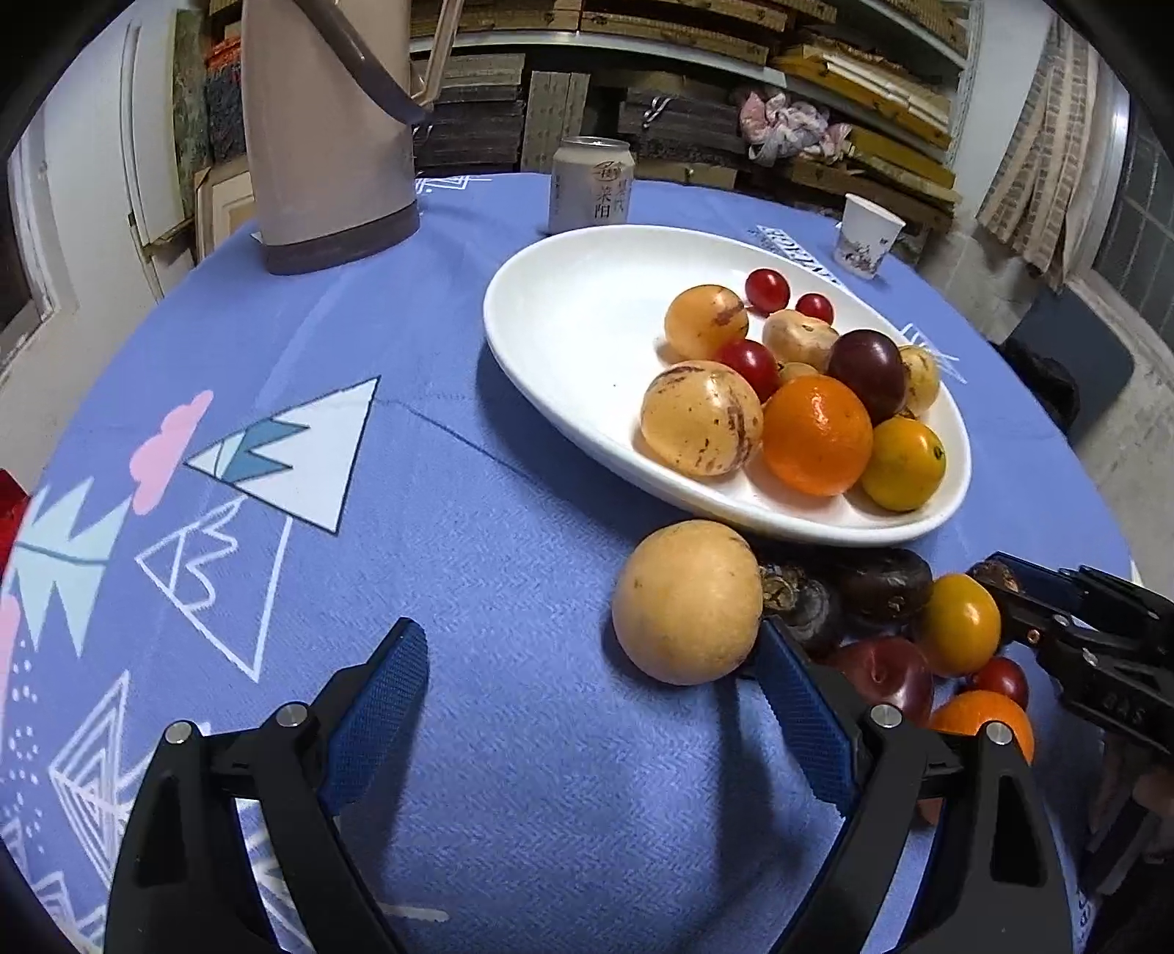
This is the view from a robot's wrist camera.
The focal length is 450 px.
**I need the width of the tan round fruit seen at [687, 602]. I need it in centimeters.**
~4.0 cm

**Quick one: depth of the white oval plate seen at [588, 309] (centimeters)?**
~23.3 cm

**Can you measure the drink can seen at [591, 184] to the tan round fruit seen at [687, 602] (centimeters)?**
~31.1 cm

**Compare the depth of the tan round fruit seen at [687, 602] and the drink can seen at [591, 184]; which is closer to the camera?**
the tan round fruit

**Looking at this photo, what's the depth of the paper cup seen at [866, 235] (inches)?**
~13.7 in

